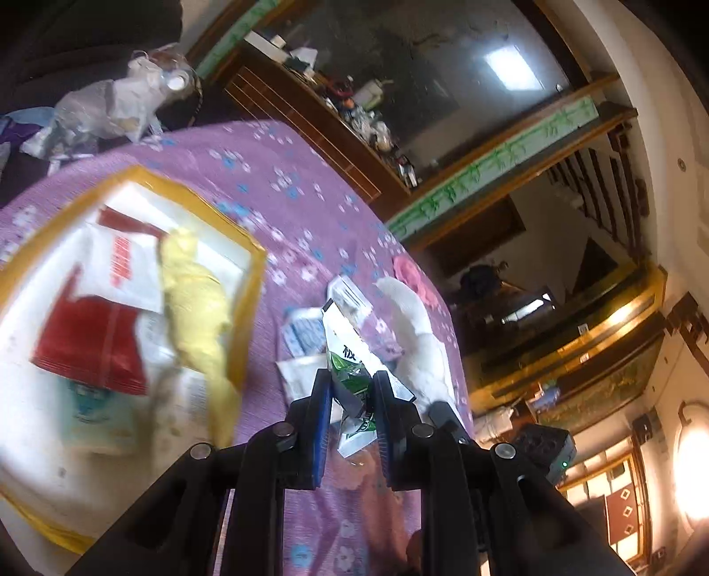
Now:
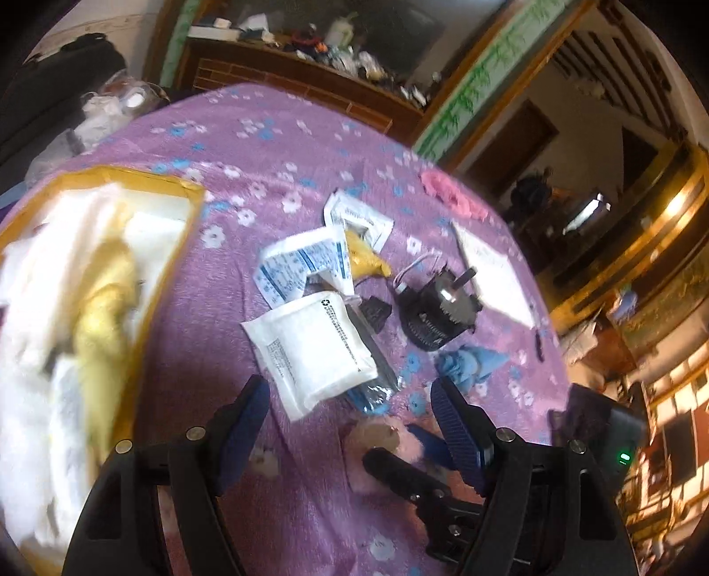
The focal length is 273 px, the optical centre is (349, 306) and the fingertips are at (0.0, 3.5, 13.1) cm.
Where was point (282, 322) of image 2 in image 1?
[302, 368]
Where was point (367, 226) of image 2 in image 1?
[356, 307]
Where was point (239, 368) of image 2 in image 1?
[272, 394]
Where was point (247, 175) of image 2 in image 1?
[284, 240]
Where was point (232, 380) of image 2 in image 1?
[267, 400]
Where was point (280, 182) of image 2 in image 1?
[302, 251]
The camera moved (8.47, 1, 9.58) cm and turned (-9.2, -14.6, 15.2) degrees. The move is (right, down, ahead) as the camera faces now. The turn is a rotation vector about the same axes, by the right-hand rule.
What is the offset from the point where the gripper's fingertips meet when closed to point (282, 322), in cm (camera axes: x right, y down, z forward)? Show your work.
Same point in image 1: (302, 368)
Lens distortion: small
With the camera's turn undone = (302, 368) rotated by (9.2, 14.6, -15.2) degrees = (383, 324)
Parallax in x = 383 − 282 = 101 px
Pixels from centre = 383 − 349 = 34 px
Depth = (focal length × move right − pixels from centre × move ahead) / parallax = (273 × 8.47 − 34 × 9.58) / 101 = (2312.31 − 325.72) / 101 = 1986.59 / 101 = 19.7 cm
Right of the camera ≈ -5.0 cm
Down from the camera ≈ 1.2 cm
Offset = (right, down, depth) − fingertips = (-5.0, 1.2, 19.7) − (0.0, 3.5, 13.1) = (-5.0, -2.3, 6.6) cm
Is that point where the fingertips would close? no
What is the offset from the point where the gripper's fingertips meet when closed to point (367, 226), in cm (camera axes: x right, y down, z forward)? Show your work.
Same point in image 1: (356, 307)
Lens distortion: small
With the camera's turn undone = (356, 307) rotated by (9.2, 14.6, -15.2) degrees = (421, 251)
Parallax in x = 421 − 367 = 54 px
Pixels from centre = 421 − 349 = 72 px
Depth = (focal length × move right − pixels from centre × move ahead) / parallax = (273 × 8.47 − 72 × 9.58) / 54 = (2312.31 − 689.76) / 54 = 1622.55 / 54 = 30.0 cm
Right of the camera ≈ 2.0 cm
Down from the camera ≈ -9.1 cm
Offset = (right, down, depth) − fingertips = (2.0, -9.1, 30.0) − (0.0, 3.5, 13.1) = (2.0, -12.6, 16.9) cm
Is that point where the fingertips would close? no
